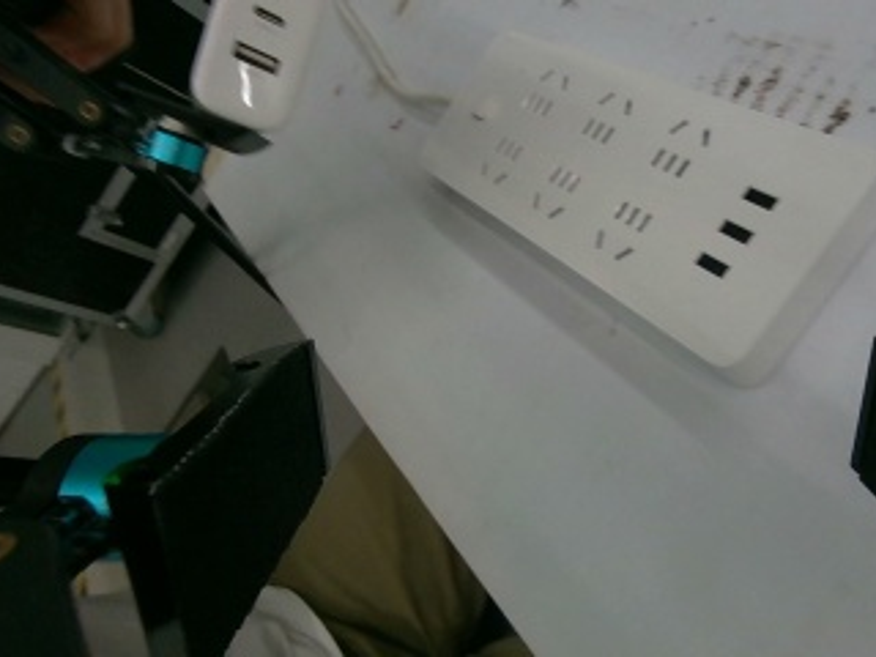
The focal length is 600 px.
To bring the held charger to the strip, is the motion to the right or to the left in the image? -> right
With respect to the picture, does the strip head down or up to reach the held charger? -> up
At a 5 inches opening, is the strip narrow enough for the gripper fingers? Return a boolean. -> true
